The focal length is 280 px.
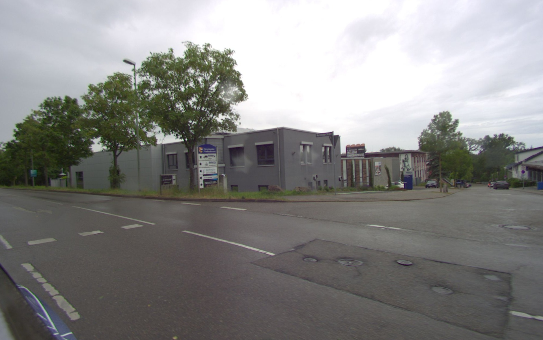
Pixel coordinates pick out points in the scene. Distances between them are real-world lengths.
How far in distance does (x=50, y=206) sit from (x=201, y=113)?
863 centimetres

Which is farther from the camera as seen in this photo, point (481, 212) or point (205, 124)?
point (205, 124)

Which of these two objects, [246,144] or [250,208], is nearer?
[250,208]

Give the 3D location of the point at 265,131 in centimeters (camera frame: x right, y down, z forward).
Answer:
(-19, -331, 2541)

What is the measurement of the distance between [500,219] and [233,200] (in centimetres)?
991

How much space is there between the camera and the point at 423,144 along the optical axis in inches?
1134

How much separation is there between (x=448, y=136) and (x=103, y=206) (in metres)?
29.5

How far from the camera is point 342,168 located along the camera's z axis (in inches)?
1372

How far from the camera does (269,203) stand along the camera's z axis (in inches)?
508

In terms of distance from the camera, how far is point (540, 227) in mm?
6752

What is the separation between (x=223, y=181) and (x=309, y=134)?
1234 centimetres

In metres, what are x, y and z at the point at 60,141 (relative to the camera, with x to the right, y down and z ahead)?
(-20.05, -2.58, 27.40)

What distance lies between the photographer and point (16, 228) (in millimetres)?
8045

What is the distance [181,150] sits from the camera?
3264 cm

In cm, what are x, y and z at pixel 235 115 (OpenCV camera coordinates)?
(-195, -320, 1727)

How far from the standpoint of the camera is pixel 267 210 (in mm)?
10308

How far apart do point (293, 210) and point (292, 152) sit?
15454 millimetres

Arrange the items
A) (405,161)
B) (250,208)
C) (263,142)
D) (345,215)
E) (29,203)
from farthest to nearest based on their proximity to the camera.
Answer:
1. (405,161)
2. (263,142)
3. (29,203)
4. (250,208)
5. (345,215)

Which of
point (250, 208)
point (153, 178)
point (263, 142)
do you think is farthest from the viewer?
point (153, 178)

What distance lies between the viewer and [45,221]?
30.6ft

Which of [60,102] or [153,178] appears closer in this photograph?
[60,102]

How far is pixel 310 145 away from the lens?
92.8 feet

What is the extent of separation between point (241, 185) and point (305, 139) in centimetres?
751
